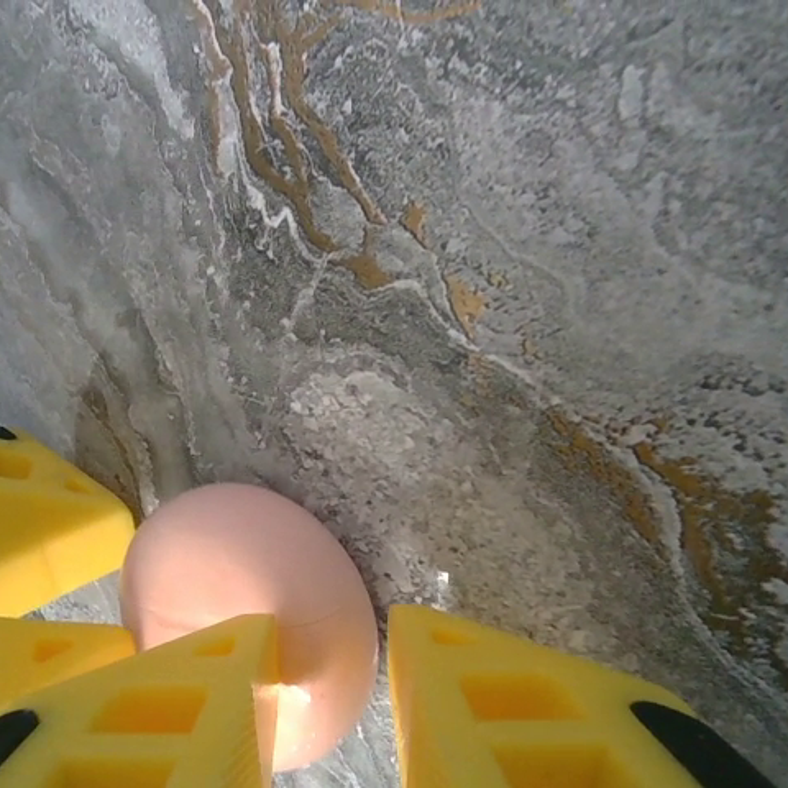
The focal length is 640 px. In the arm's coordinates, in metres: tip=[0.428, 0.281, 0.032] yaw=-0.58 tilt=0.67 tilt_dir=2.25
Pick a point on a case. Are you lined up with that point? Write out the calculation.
Case: pixel (225, 567)
Spot straight below the gripper: (332, 637)
Gap right in the image ≈ -0.017 m
Gap up in the image ≈ 0.008 m
Image right, in the arm's axes = (cos(yaw), sin(yaw)) = (cos(-0.58), sin(-0.58)) = (0.836, -0.548)
Image up, in the arm's axes = (-sin(yaw), cos(yaw)) = (0.548, 0.836)
Move = gap right * image right + gap up * image up = -0.017 * (0.836, -0.548) + 0.008 * (0.548, 0.836) = (-0.010, 0.016) m
Target = tip + move = (0.428, 0.281) + (-0.010, 0.016) = (0.418, 0.297) m
Length of the move = sqrt((-0.010)^2 + 0.016^2) = 0.019 m
Lined up (within 0.02 m)? 0.019 < 0.02, so yes
